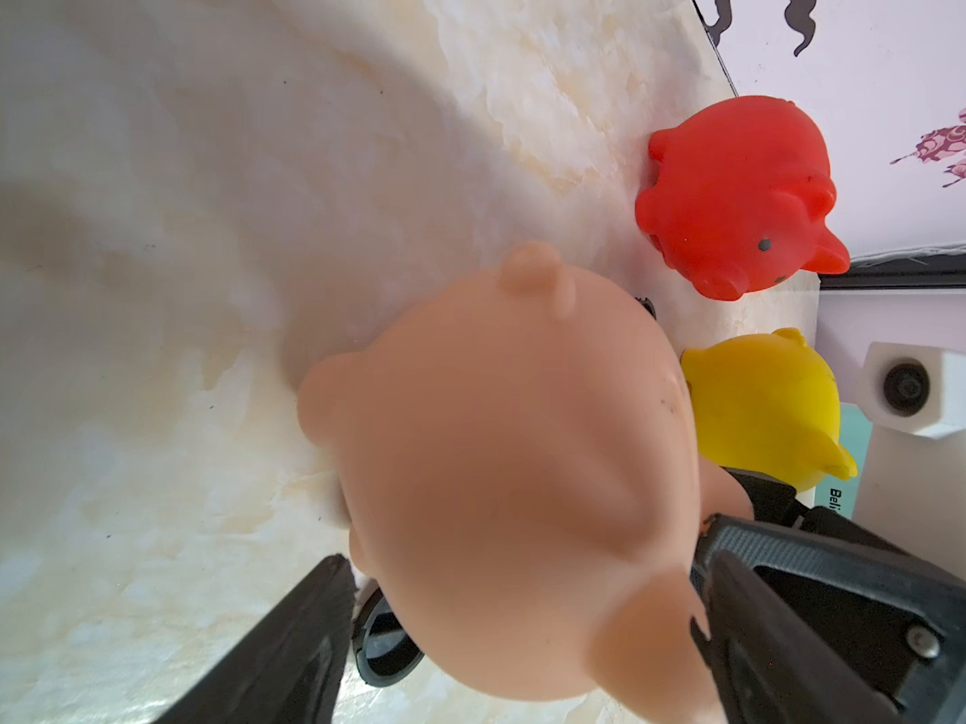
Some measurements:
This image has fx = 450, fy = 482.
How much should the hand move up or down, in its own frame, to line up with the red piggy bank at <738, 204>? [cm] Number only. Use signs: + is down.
-2.9
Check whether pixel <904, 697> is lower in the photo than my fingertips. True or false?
True.
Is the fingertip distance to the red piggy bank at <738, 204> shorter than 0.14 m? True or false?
False.
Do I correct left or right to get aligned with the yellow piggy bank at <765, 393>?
right
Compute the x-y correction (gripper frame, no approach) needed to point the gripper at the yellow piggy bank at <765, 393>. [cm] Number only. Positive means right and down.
16.7, 9.5
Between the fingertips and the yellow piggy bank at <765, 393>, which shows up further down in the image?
The fingertips.
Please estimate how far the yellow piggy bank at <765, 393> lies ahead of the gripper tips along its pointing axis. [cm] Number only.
19.8
